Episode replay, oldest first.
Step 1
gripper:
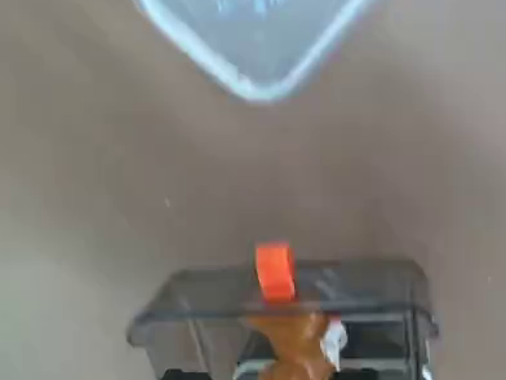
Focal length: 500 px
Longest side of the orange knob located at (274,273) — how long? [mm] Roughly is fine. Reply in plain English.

Lengthwise, the orange knob located at (274,273) comes in at around 27 mm.

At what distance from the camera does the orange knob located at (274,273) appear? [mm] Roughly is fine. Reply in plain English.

The distance from the camera to the orange knob located at (274,273) comes out to 210 mm.

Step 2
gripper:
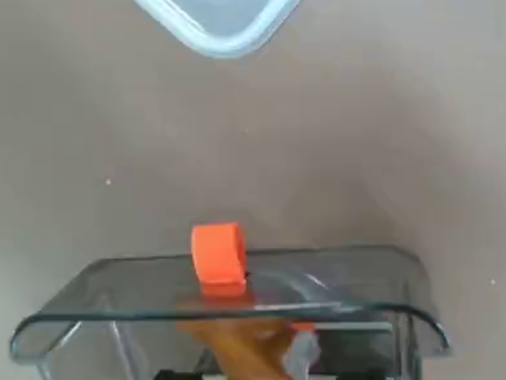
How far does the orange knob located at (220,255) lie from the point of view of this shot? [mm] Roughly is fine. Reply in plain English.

The distance from the camera to the orange knob located at (220,255) comes out to 152 mm.

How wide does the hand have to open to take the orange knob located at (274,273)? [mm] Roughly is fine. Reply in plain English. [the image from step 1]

Width-wise, the orange knob located at (274,273) comes in at 15 mm.

